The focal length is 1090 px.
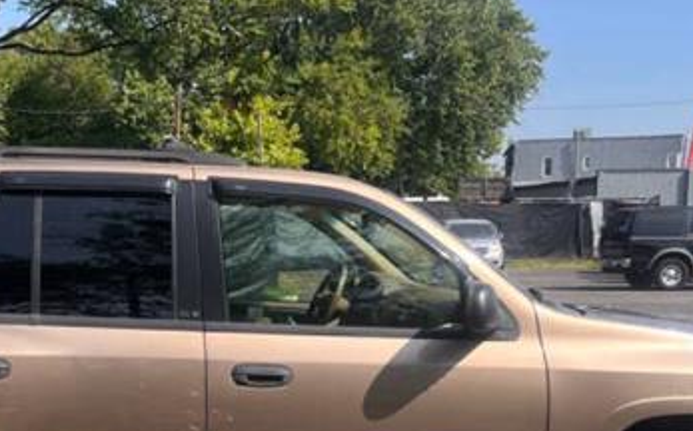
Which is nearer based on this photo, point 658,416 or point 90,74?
point 658,416

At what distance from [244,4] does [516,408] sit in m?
12.8

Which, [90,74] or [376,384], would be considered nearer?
[376,384]

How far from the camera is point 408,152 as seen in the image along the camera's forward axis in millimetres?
45042

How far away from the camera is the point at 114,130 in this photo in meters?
25.7

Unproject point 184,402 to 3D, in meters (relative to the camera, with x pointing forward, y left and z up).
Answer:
(3.89, 0.59, -0.68)

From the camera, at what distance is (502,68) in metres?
46.2

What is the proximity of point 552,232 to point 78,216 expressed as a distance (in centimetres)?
3684

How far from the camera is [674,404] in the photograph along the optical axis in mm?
4260

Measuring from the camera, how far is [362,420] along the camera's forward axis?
403cm

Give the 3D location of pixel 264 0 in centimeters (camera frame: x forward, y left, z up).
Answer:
(1616, 122, 315)

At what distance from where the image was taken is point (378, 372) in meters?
4.05

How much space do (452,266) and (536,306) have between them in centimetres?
37

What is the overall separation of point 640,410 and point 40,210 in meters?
2.40

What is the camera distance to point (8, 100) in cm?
3435

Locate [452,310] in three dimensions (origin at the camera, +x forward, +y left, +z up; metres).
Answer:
(4.21, -0.40, -0.36)

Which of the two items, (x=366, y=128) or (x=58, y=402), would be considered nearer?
(x=58, y=402)

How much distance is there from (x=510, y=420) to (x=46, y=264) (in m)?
1.84

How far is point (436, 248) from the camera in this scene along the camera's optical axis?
4285 millimetres

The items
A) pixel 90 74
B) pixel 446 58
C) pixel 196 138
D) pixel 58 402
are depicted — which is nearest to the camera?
pixel 58 402

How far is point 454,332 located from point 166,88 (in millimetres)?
17525

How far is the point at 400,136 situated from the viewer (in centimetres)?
4342

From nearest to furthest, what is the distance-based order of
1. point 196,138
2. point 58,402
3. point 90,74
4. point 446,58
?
point 58,402 → point 196,138 → point 90,74 → point 446,58
